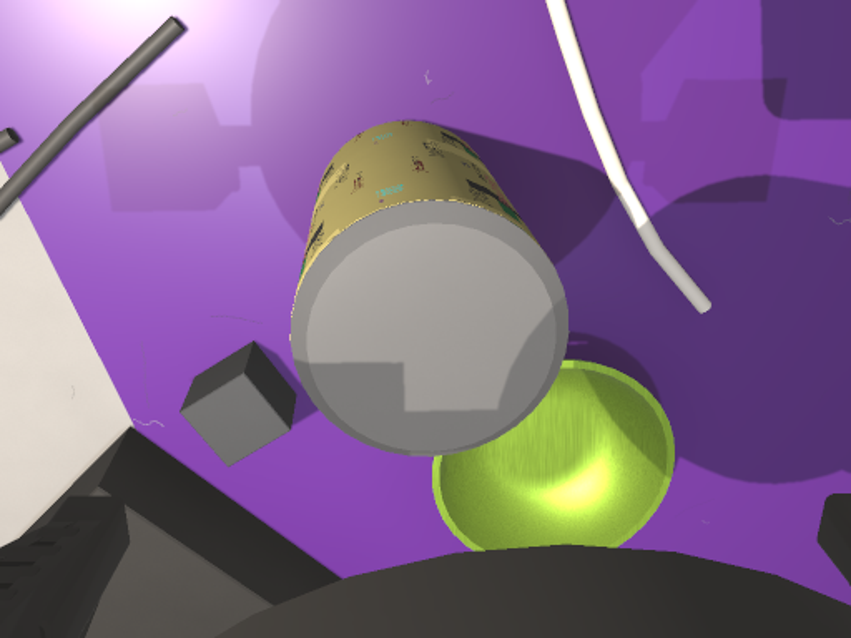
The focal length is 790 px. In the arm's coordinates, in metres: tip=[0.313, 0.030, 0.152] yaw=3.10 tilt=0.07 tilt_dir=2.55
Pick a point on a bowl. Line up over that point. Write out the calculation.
Bowl: at (564, 467)
Where the gripper would land: (439, 347)
Offset right in the picture ≈ 0.066 m
Offset up in the picture ≈ -0.113 m
Picture right, in the arm's axes = (cos(yaw), sin(yaw)) = (cos(3.10), sin(3.10)) = (-0.999, 0.042)
Picture up, in the arm's axes = (-sin(yaw), cos(yaw)) = (-0.042, -0.999)
Move = offset right × picture right + offset up × picture up = 0.066 × (-0.999, 0.042) + (-0.113) × (-0.042, -0.999) = (-0.061, 0.116) m
Target = tip + move = (0.313, 0.030) + (-0.061, 0.116) = (0.252, 0.146) m
Distance to move = √((-0.061)² + 0.116²) = 0.131 m
Already lined up (within 0.02 m)? 0.131 ≥ 0.02, so no
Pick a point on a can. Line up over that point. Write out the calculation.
Can: at (423, 298)
Where the gripper would land: (439, 347)
Offset right in the picture ≈ -0.004 m
Offset up in the picture ≈ 0.013 m
Picture right, in the arm's axes = (cos(yaw), sin(yaw)) = (cos(3.10), sin(3.10)) = (-0.999, 0.042)
Picture up, in the arm's axes = (-sin(yaw), cos(yaw)) = (-0.042, -0.999)
Move = offset right × picture right + offset up × picture up = -0.004 × (-0.999, 0.042) + 0.013 × (-0.042, -0.999) = (0.003, -0.013) m
Target = tip + move = (0.313, 0.030) + (0.003, -0.013) = (0.316, 0.017) m
Distance to move = √(0.003² + (-0.013)²) = 0.013 m
Already lined up (within 0.02 m)? 0.013 < 0.02, so yes
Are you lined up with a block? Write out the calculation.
Block: at (240, 404)
Where the gripper would land: (439, 347)
Offset right in the picture ≈ -0.064 m
Offset up in the picture ≈ -0.064 m
Picture right, in the arm's axes = (cos(yaw), sin(yaw)) = (cos(3.10), sin(3.10)) = (-0.999, 0.042)
Picture up, in the arm's axes = (-sin(yaw), cos(yaw)) = (-0.042, -0.999)
Move = offset right × picture right + offset up × picture up = -0.064 × (-0.999, 0.042) + (-0.064) × (-0.042, -0.999) = (0.067, 0.061) m
Target = tip + move = (0.313, 0.030) + (0.067, 0.061) = (0.380, 0.091) m
Distance to move = √(0.067² + 0.061²) = 0.091 m
Lined up (within 0.02 m)? 0.091 ≥ 0.02, so no
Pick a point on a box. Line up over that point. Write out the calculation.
Box: at (185, 550)
Where the gripper would land: (439, 347)
Offset right in the picture ≈ -0.087 m
Offset up in the picture ≈ -0.117 m
Picture right, in the arm's axes = (cos(yaw), sin(yaw)) = (cos(3.10), sin(3.10)) = (-0.999, 0.042)
Picture up, in the arm's axes = (-sin(yaw), cos(yaw)) = (-0.042, -0.999)
Move = offset right × picture right + offset up × picture up = -0.087 × (-0.999, 0.042) + (-0.117) × (-0.042, -0.999) = (0.092, 0.113) m
Target = tip + move = (0.313, 0.030) + (0.092, 0.113) = (0.405, 0.143) m
Distance to move = √(0.092² + 0.113²) = 0.146 m
Already lined up (within 0.02 m)? 0.146 ≥ 0.02, so no
